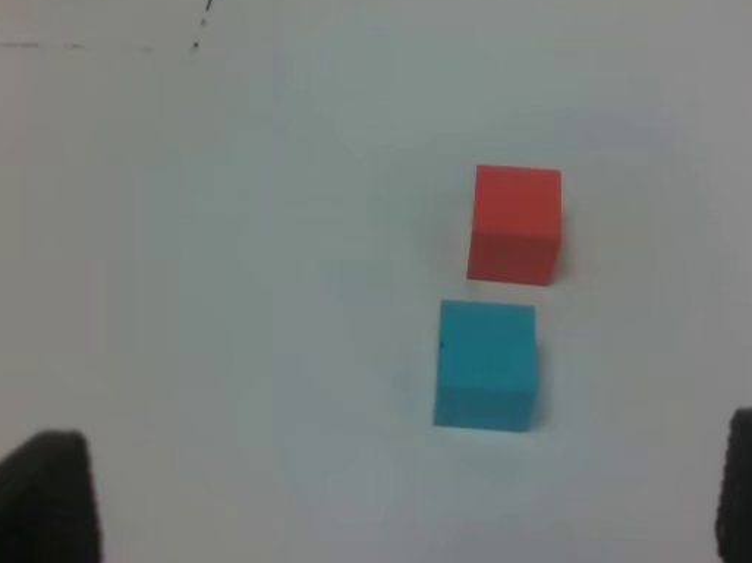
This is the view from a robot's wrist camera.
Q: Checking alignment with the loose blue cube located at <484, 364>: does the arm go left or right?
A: I'd say right.
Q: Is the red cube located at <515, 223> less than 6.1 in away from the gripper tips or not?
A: Nope
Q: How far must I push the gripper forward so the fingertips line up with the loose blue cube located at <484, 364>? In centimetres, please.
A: 20.5 cm along the approach axis.
